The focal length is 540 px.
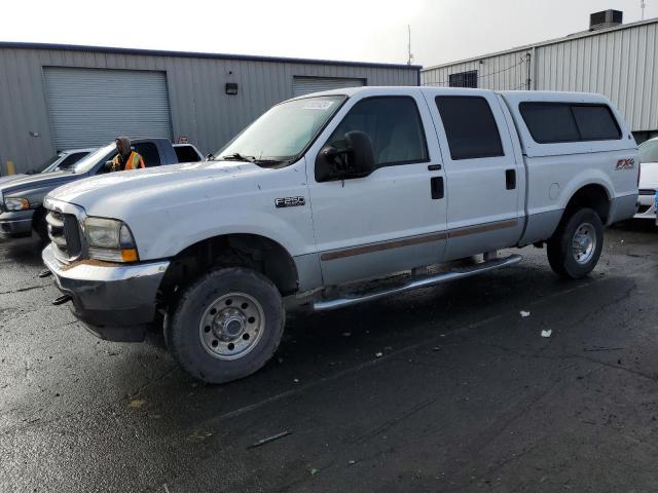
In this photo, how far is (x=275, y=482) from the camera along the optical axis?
9.05ft

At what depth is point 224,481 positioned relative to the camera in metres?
2.78

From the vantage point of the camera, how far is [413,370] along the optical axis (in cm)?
405

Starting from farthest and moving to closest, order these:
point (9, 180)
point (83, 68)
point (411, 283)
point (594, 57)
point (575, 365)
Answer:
point (594, 57), point (83, 68), point (9, 180), point (411, 283), point (575, 365)

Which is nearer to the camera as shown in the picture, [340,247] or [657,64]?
[340,247]

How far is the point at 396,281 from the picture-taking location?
4797mm

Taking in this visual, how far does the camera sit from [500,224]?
5.30m

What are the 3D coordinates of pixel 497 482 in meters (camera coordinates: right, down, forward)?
(0.84, 1.18, 2.67)

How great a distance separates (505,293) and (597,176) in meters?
1.72

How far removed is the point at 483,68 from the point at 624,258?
55.2 feet

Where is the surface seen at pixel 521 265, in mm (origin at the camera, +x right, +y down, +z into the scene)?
(2620, 259, 7277)

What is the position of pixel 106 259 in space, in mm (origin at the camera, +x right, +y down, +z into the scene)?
(-1461, 84, 3514)

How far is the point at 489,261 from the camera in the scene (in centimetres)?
555

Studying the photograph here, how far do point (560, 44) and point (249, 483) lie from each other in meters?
20.5

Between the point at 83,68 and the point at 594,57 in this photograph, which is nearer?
the point at 83,68

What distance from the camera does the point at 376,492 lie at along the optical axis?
263 cm

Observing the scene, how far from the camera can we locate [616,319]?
16.3 feet

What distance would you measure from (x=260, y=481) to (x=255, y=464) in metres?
0.15

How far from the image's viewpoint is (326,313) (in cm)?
553

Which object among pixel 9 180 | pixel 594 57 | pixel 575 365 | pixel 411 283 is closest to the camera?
pixel 575 365

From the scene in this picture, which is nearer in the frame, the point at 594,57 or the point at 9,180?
the point at 9,180

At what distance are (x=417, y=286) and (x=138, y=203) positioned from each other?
2460mm

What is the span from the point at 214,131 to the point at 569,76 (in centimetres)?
1268
